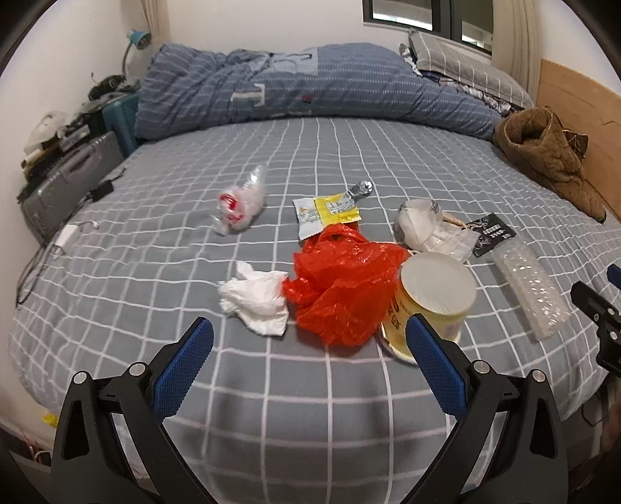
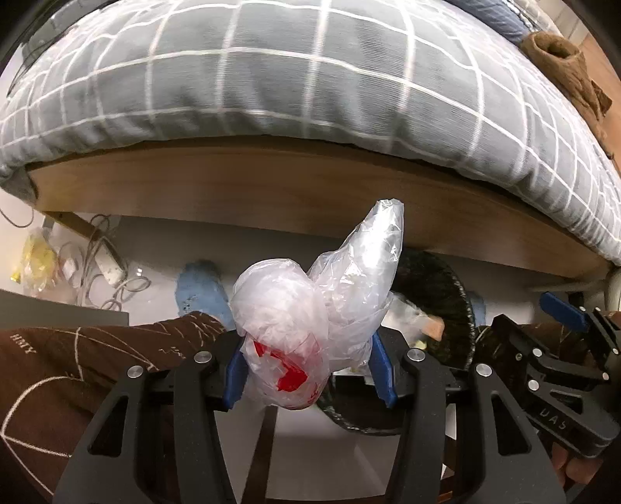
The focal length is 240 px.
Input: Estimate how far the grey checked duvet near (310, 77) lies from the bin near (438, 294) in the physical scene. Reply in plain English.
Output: 0.375 meters
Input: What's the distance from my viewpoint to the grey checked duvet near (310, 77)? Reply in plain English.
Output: 0.095 meters or so.
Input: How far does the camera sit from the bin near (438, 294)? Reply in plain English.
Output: Estimated at 0.357 meters.
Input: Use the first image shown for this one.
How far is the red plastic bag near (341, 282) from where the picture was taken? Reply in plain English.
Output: 0.167 meters or so.
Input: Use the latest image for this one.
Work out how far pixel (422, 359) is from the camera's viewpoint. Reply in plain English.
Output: I'd estimate 0.071 meters.
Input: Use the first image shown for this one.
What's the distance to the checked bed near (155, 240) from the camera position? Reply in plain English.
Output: Estimated at 0.306 meters.
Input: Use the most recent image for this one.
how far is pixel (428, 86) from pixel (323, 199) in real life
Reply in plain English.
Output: Close to 0.149 meters.
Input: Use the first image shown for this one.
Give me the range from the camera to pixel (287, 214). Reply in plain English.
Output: Roughly 0.330 meters.
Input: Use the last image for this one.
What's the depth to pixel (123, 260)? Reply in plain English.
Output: I'd estimate 0.522 meters.
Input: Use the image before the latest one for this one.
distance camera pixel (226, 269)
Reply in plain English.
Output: 0.261 meters or so.
